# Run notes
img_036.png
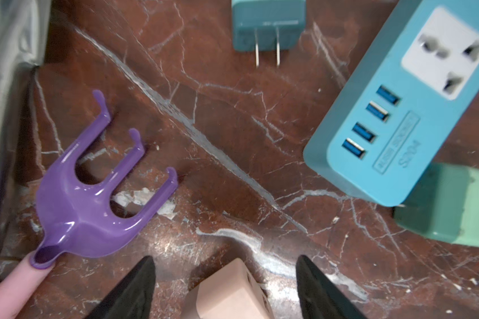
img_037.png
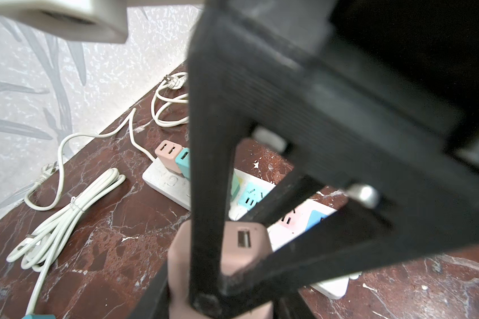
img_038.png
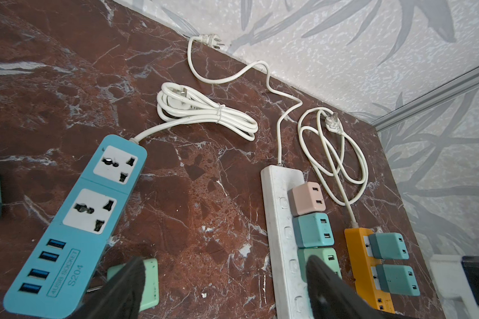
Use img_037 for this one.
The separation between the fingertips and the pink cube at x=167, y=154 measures 0.19 m.
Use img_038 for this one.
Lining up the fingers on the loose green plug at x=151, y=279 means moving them 0.07 m to the left and 0.10 m down.
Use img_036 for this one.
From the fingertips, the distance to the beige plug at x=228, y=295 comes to 0.03 m.
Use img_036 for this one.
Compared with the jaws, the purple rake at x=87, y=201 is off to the left.
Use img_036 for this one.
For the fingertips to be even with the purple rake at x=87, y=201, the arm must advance 0.04 m.
